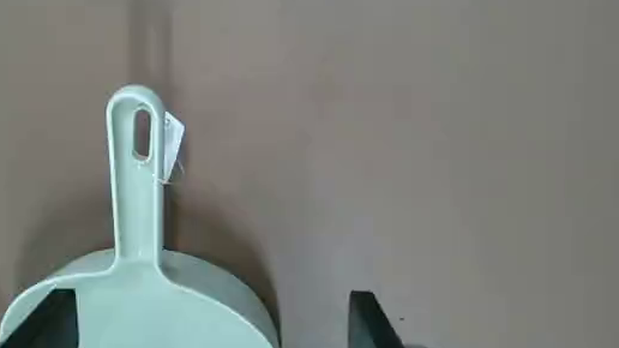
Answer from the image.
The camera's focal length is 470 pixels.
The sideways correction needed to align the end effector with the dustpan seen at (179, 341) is 4.6 cm left.
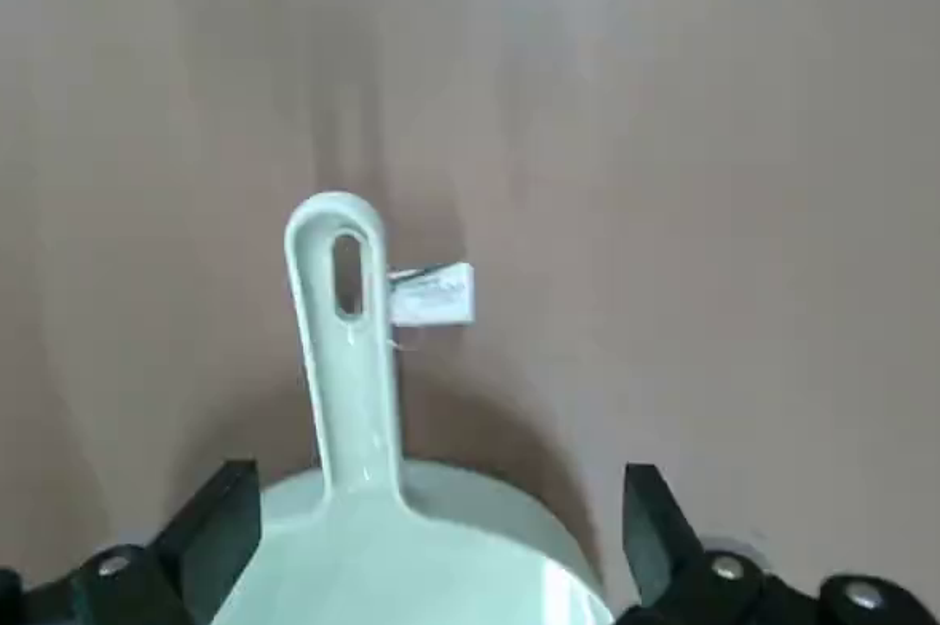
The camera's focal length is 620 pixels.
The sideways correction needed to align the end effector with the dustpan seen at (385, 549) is 3.8 cm left.
